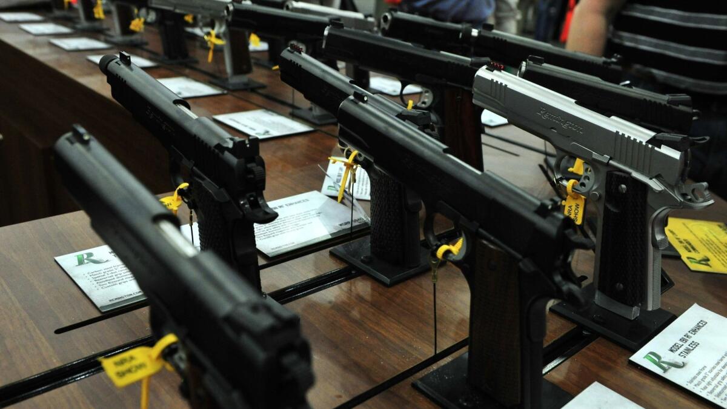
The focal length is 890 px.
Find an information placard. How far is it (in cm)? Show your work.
Location: (305, 223)
Endpoints: (255, 235), (364, 214)
Apparent size = sqrt((364 - 255)^2 + (235 - 214)^2) = 111 px
True size ≈ 9.4 cm
Depth = focal length * true size / apparent size = 890 * 9.4 / 111 = 75.4 cm
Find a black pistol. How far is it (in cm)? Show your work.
Location: (189, 291)
Endpoints: (61, 138), (290, 406)
Apparent size = sqrt((290 - 61)^2 + (406 - 138)^2) = 353 px
True size ≈ 16.9 cm
Depth = focal length * true size / apparent size = 890 * 16.9 / 353 = 42.6 cm
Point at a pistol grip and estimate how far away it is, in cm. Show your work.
Location: (495, 325)
Endpoints: (487, 243), (501, 404)
Apparent size = sqrt((501 - 487)^2 + (404 - 243)^2) = 162 px
True size ≈ 9.4 cm
Depth = focal length * true size / apparent size = 890 * 9.4 / 162 = 51.6 cm
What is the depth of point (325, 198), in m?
0.81
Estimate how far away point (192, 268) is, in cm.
42.7
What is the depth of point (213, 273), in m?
0.42
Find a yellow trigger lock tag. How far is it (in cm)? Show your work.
Location: (136, 362)
Endpoints: (108, 375), (178, 340)
Apparent size = sqrt((178 - 108)^2 + (375 - 340)^2) = 78 px
True size ≈ 3.9 cm
Depth = focal length * true size / apparent size = 890 * 3.9 / 78 = 44.5 cm
